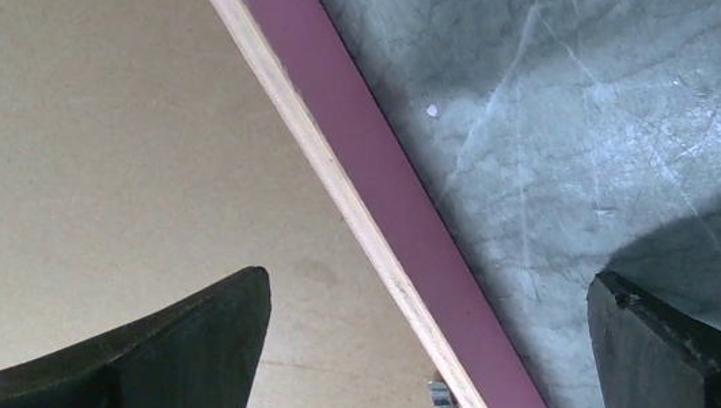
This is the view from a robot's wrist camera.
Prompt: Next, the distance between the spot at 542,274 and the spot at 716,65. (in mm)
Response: 80 millimeters

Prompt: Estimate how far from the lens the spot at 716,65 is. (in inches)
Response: 3.7 inches

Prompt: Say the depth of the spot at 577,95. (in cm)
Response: 11.8 centimeters

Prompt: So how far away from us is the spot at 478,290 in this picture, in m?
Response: 0.183 meters

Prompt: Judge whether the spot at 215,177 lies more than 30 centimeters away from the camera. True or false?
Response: false

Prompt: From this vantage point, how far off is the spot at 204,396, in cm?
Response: 11.5 centimeters

